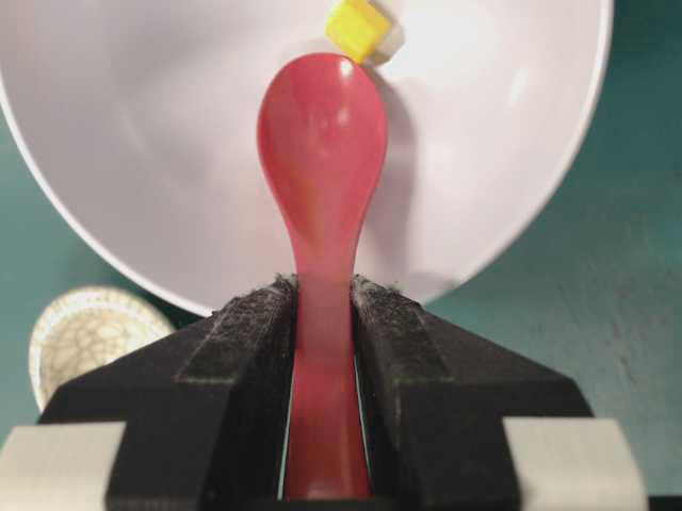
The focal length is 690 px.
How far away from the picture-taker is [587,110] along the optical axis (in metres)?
0.155

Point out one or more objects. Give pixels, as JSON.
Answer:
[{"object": "red-pink spoon", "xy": [321, 149]}]

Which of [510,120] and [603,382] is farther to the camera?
[603,382]

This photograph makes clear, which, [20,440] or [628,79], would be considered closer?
[20,440]

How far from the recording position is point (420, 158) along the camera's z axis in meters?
0.209

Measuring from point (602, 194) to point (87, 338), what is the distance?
0.612ft

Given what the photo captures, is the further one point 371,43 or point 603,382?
point 603,382

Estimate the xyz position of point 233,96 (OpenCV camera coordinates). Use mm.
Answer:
(-33, -54, 219)

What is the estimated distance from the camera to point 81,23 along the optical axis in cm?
19.3

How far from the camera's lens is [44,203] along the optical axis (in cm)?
26.1

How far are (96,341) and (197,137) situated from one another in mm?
91

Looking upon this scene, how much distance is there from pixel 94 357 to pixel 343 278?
5.40 inches

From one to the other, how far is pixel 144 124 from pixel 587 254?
14.9 cm

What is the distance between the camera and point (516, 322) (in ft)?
0.791

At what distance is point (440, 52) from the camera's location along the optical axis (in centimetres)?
20.5

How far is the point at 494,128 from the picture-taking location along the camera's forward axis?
18.8 cm

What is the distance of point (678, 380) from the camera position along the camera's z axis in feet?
0.776

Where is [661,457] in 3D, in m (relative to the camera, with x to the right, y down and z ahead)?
(0.115, 0.068, 0.245)
